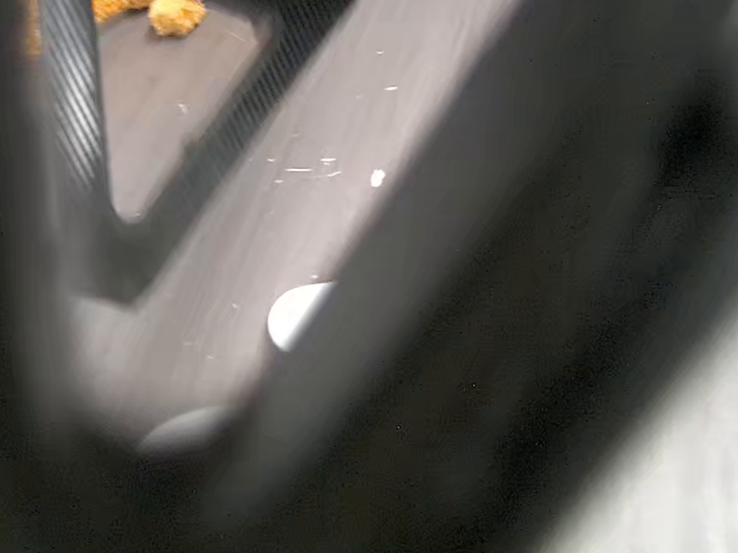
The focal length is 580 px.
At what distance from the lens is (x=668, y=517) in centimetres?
27.3

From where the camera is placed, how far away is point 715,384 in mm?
298

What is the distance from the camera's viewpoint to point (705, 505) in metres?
0.27

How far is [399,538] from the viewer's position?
0.07 meters

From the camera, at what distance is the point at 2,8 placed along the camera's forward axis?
0.06 metres

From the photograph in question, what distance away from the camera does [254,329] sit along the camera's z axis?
0.34 m

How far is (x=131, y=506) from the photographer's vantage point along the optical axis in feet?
0.23

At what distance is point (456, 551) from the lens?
0.07m

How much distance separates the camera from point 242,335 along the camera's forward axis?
338 millimetres
